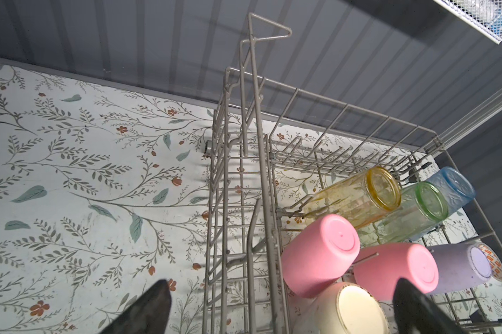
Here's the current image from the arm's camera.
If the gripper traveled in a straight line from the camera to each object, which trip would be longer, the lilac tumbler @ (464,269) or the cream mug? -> The lilac tumbler
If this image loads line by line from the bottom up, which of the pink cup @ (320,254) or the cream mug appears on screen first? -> The cream mug
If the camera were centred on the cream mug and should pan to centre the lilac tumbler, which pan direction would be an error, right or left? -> Left
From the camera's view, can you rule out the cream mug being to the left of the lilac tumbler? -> No
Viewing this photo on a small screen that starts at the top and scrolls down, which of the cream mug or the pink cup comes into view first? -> The pink cup
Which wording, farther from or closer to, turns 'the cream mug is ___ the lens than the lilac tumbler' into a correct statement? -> Closer to
